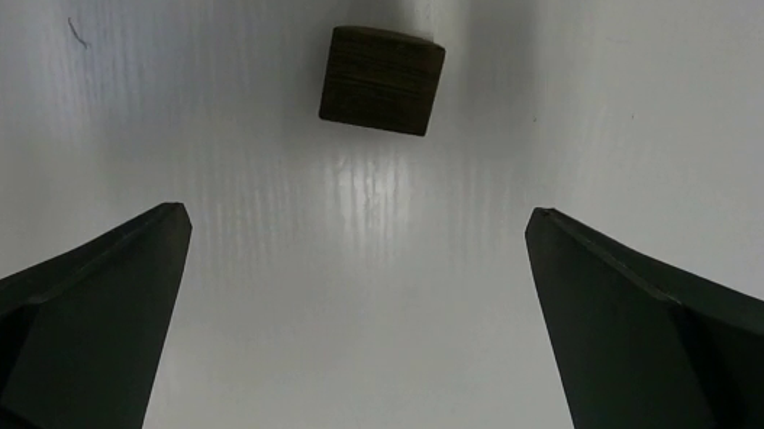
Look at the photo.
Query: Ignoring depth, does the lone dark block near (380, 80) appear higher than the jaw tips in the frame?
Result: Yes.
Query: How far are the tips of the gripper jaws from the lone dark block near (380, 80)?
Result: ~5.1 centimetres.
